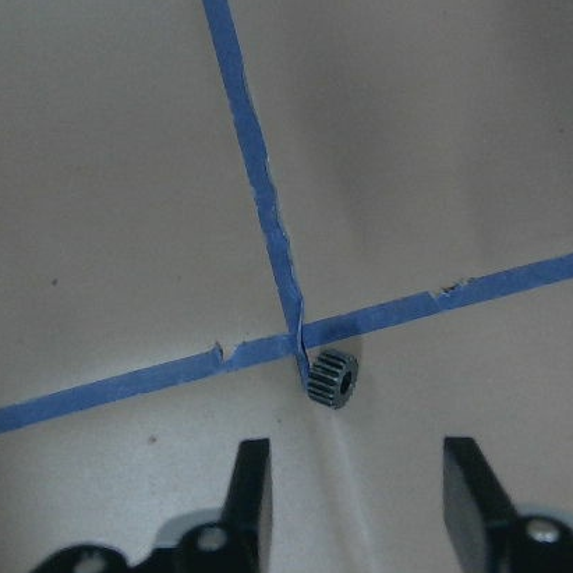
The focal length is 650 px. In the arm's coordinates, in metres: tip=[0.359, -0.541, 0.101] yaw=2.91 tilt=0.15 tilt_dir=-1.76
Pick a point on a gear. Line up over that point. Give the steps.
Gear: pixel (335, 368)
Where the gripper would land: (341, 398)
Error right in the image ≈ -0.002 m
Error up in the image ≈ 0.012 m
Image right, in the arm's axes = (cos(yaw), sin(yaw)) = (cos(2.91), sin(2.91)) = (-0.973, 0.230)
Image up, in the arm's axes = (-sin(yaw), cos(yaw)) = (-0.230, -0.973)
Move = error right × image right + error up × image up = -0.002 × (-0.973, 0.230) + 0.012 × (-0.230, -0.973) = (-0.001, -0.012) m
Target = tip + move = (0.359, -0.541) + (-0.001, -0.012) = (0.358, -0.553) m
Distance to move = √((-0.001)² + (-0.012)²) = 0.012 m
Lined up to begin with (within 0.02 m)? 0.012 < 0.02, so yes
